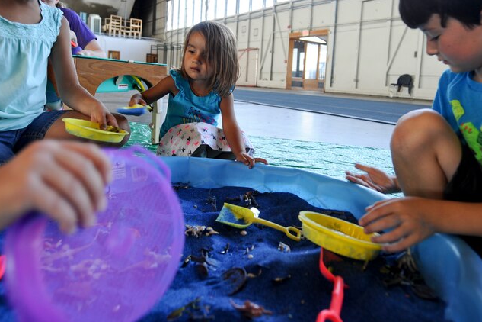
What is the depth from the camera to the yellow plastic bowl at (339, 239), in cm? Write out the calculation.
Edge pixels: (299, 220), (381, 247)
Real size parallel to the image plane ≈ 16.1 cm
Size in pixels = √((381 - 299)² + (247 - 220)²) = 86 px
Focal length ≈ 380 px
Depth = focal length × real size / size in pixels = 380 × 16.1 / 86 = 71.1 cm
